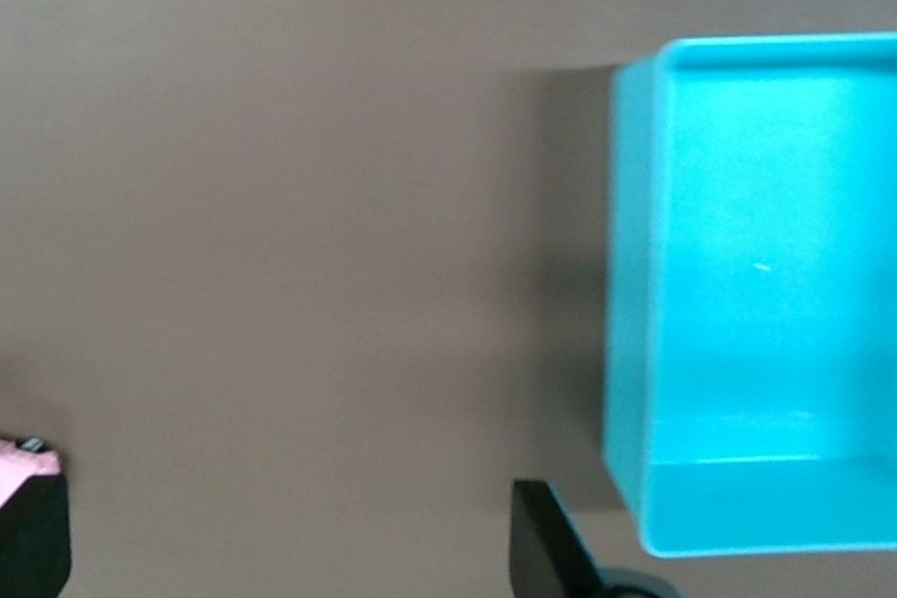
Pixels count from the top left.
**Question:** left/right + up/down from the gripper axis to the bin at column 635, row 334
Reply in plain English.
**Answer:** To line the gripper up with the bin at column 635, row 334 in its own frame, it should move 20.3 cm right and 5.2 cm down.

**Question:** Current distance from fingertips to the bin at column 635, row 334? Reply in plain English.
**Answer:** Straight-line range from the fingertips to the bin at column 635, row 334: 38.4 cm.

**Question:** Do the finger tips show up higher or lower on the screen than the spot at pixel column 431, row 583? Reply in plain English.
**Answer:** The finger tips are higher in the shot.

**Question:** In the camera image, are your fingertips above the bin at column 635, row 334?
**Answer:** No.

